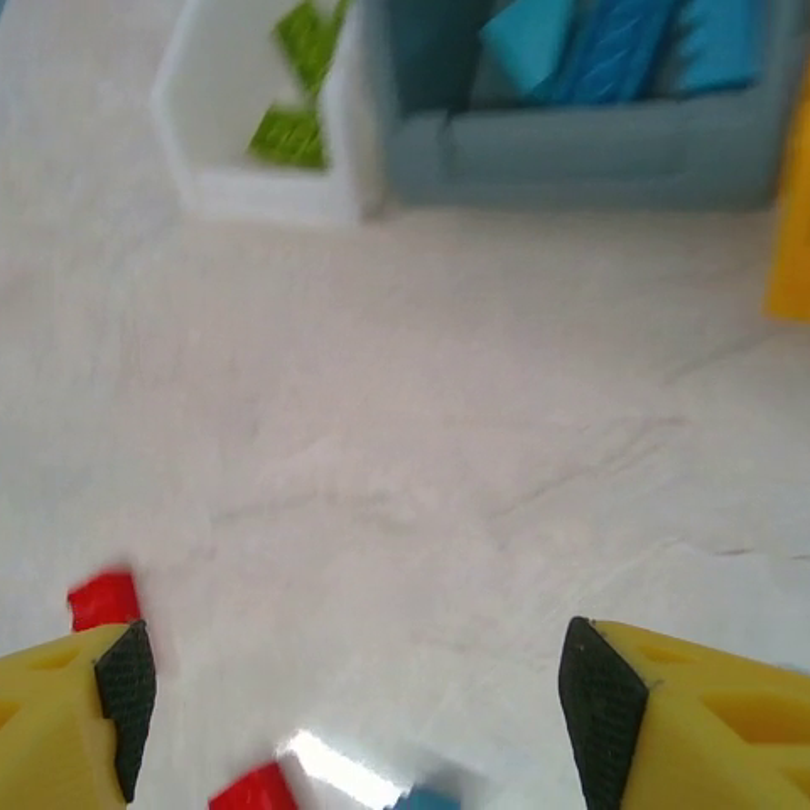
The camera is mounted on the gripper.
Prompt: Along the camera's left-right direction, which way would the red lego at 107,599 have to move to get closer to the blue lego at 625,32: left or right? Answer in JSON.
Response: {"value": "right"}

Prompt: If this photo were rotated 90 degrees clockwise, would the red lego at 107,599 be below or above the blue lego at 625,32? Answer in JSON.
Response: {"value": "above"}

